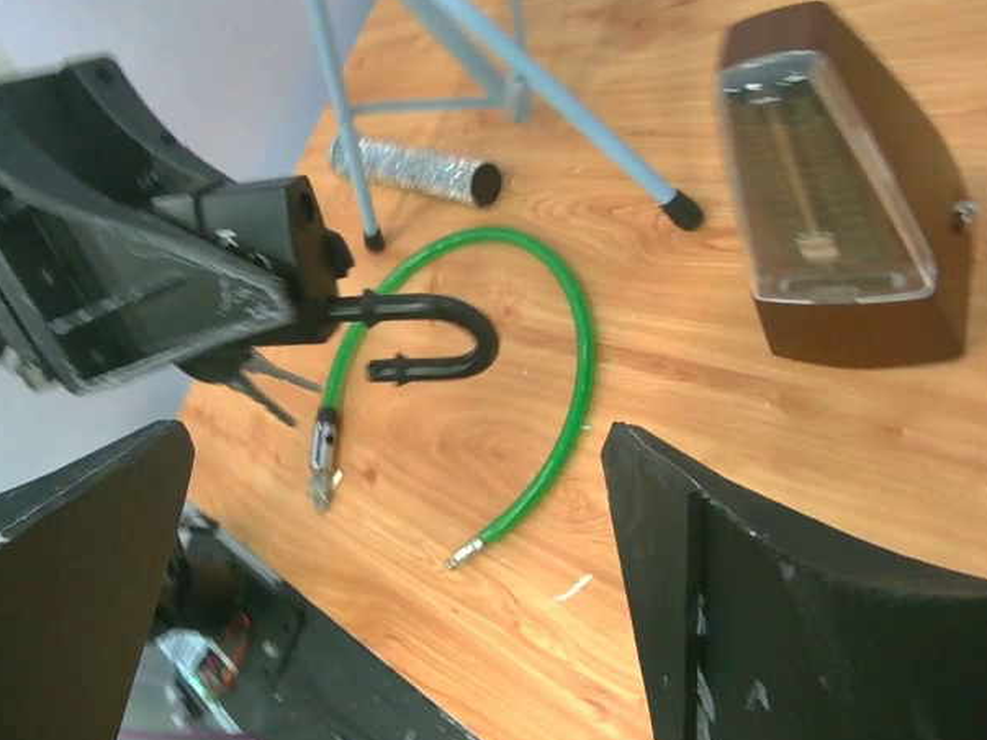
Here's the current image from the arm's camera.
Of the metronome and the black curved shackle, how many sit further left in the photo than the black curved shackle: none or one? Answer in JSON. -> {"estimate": "none"}
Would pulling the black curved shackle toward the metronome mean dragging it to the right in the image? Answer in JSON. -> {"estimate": "yes"}
